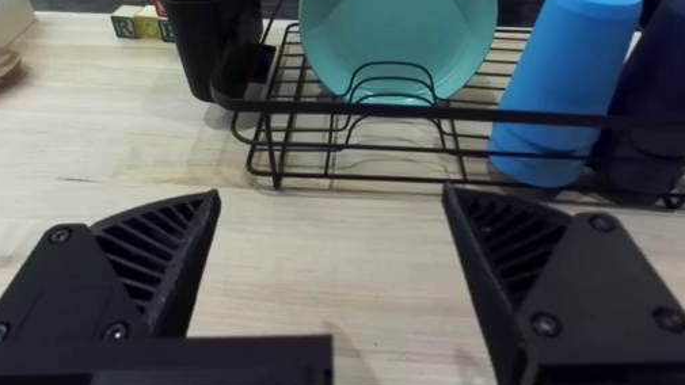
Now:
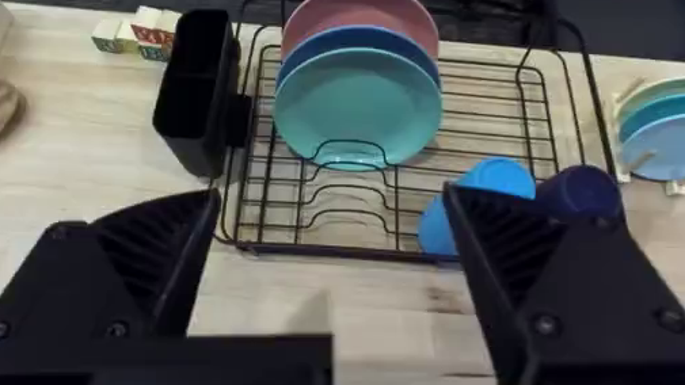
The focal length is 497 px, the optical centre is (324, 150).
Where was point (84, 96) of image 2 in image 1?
[92, 66]
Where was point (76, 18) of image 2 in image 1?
[100, 18]
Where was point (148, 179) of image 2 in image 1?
[148, 126]
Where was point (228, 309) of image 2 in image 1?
[235, 242]
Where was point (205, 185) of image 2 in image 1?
[216, 127]
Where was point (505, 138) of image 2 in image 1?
hidden
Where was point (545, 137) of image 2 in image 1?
hidden
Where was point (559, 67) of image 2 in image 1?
hidden
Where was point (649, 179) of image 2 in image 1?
out of view
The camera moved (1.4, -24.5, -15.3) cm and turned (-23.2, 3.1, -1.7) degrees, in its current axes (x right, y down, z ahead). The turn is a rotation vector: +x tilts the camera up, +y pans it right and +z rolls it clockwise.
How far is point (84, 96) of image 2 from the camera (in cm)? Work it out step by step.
In image 1: (92, 66)
Lens distortion: small
Without the rotation = (92, 66) rotated by (23.2, -3.1, 1.7) degrees = (19, -187)
Disparity in y = -187 − 96 = -283 px
Pixels from centre = -187 − 150 = -337 px
Depth = (focal length × move down − pixels from centre × move ahead) ÷ disparity = (497 × (-24.5) − (-337) × (-15.3)) ÷ (-283) = (-12176.5 − 5156.1) ÷ (-283) = -17332.6 ÷ (-283) = 61.2 cm
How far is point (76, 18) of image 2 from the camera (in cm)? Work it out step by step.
In image 1: (100, 18)
Lens distortion: small
Without the rotation = (100, 18) rotated by (23.2, -3.1, 1.7) degrees = (17, -258)
Disparity in y = -258 − 18 = -276 px
Pixels from centre = -258 − 150 = -408 px
Depth = (focal length × move down − pixels from centre × move ahead) ÷ disparity = (497 × (-24.5) − (-408) × (-15.3)) ÷ (-276) = (-12176.5 − 6242.4) ÷ (-276) = -18418.9 ÷ (-276) = 66.7 cm
